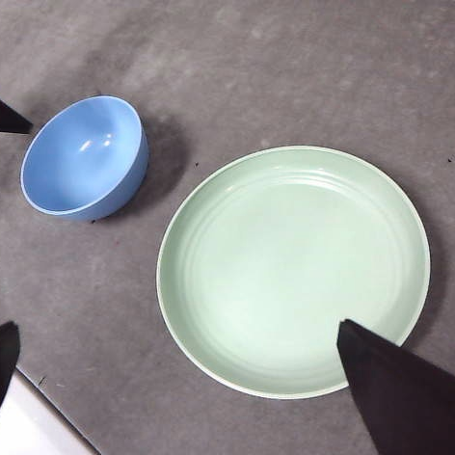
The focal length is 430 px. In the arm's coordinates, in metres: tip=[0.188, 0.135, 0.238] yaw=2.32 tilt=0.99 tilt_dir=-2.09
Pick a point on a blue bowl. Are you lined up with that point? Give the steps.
Blue bowl: at (84, 169)
Spot straight below the gripper: (311, 430)
Gap right in the picture ≈ -0.194 m
Gap up in the picture ≈ 0.263 m
Picture right, in the arm's axes = (cos(yaw), sin(yaw)) = (cos(2.32), sin(2.32)) = (-0.681, 0.732)
Picture up, in the arm's axes = (-sin(yaw), cos(yaw)) = (-0.732, -0.681)
Move = gap right × picture right + gap up × picture up = -0.194 × (-0.681, 0.732) + 0.263 × (-0.732, -0.681) = (-0.060, -0.321) m
New position = tip + move = (0.188, 0.135) + (-0.060, -0.321) = (0.128, -0.186) m
Length of the move = √((-0.060)² + (-0.321)²) = 0.327 m
Lined up (within 0.02 m)? 0.327 ≥ 0.02, so no
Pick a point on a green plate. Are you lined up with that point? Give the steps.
Green plate: at (298, 240)
Spot straight below the gripper: (311, 430)
Gap right in the picture ≈ 0.014 m (as if seen from straight overhead; perspective puts the point's pixel left of the landing spot)
Gap up in the picture ≈ 0.135 m
Picture right, in the arm's axes = (cos(yaw), sin(yaw)) = (cos(2.32), sin(2.32)) = (-0.681, 0.732)
Picture up, in the arm's axes = (-sin(yaw), cos(yaw)) = (-0.732, -0.681)
Move = gap right × picture right + gap up × picture up = 0.014 × (-0.681, 0.732) + 0.135 × (-0.732, -0.681) = (-0.108, -0.082) m
New position = tip + move = (0.188, 0.135) + (-0.108, -0.082) = (0.080, 0.053) m
Length of the move = √((-0.108)² + (-0.082)²) = 0.136 m
Lined up (within 0.02 m)? 0.136 ≥ 0.02, so no
